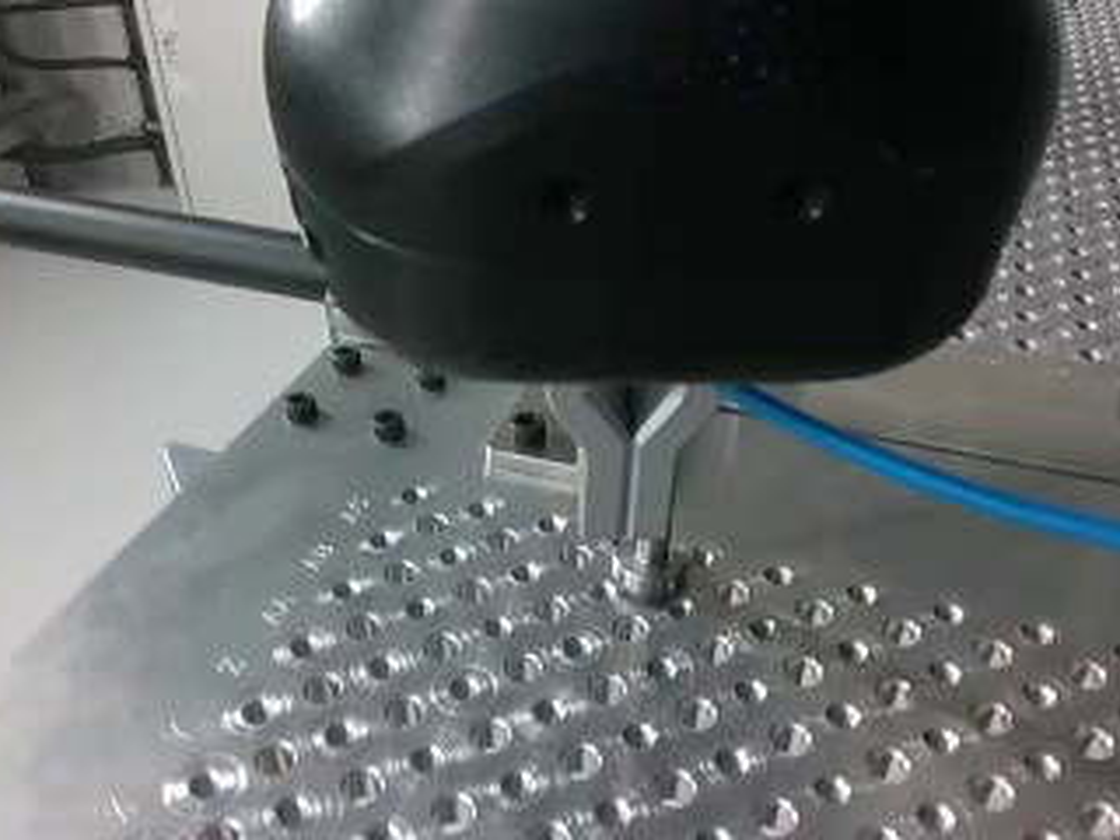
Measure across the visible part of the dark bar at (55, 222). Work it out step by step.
Real span ≈ 2.7 cm
Opposite edges: (50, 251), (60, 196)
Span in pixels = √((60 − 50)² + (251 − 196)²) = 56 px
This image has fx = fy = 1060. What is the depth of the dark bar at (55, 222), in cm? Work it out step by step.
Depth = focal length × real span ÷ span in pixels = 1060 × 2.7 ÷ 56 = 51.1 cm
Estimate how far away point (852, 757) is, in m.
0.221
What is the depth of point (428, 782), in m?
0.215
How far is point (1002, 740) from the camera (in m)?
0.225
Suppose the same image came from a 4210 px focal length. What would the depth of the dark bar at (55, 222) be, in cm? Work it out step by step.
Depth = focal length × real span ÷ span in pixels = 4210 × 2.7 ÷ 56 = 203.0 cm
